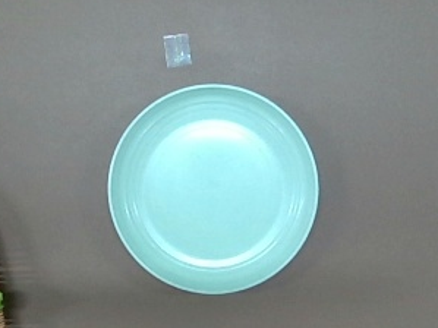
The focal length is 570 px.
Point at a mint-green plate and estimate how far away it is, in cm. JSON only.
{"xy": [216, 186], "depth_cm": 55.3}
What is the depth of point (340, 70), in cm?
54.1
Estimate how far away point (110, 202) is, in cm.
53.6
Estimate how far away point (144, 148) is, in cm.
54.6
